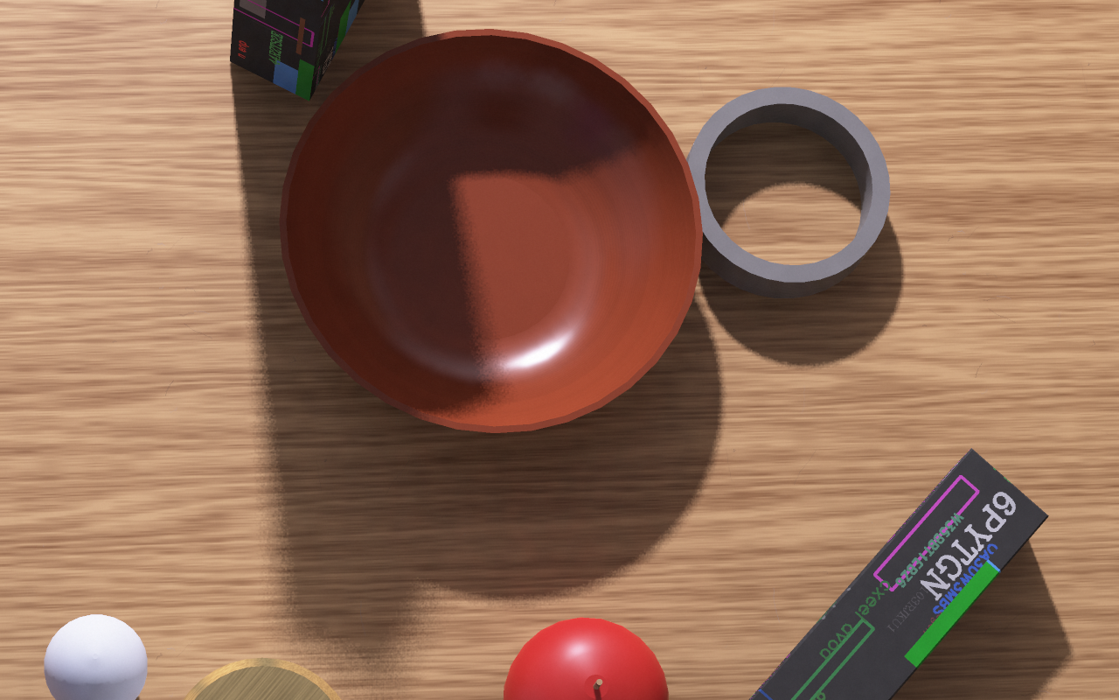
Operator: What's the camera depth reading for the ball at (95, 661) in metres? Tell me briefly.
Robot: Somewhere near 1.33 metres.
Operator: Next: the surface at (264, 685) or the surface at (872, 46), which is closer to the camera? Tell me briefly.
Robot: Looks like the surface at (264, 685).
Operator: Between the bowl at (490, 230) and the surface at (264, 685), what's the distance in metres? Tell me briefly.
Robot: roughly 0.27 metres
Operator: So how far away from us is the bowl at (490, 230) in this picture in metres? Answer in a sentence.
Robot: It's 1.45 metres away.
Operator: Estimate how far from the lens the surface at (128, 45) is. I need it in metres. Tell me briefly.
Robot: About 1.45 metres.
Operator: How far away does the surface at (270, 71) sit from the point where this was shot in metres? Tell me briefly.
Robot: Somewhere near 1.45 metres.
